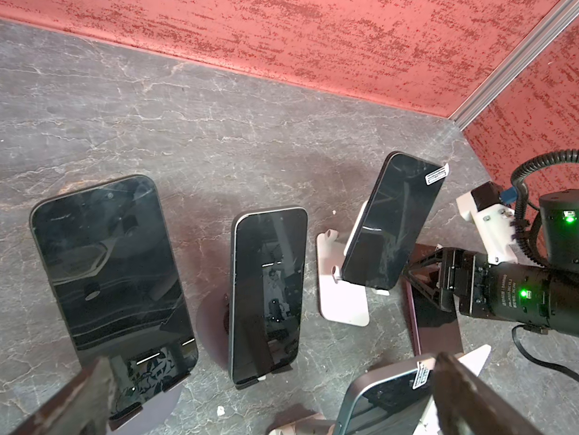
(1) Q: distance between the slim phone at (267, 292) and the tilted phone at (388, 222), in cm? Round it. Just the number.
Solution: 16
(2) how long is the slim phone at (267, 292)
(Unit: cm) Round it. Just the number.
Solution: 15
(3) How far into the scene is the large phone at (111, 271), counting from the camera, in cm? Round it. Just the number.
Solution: 20
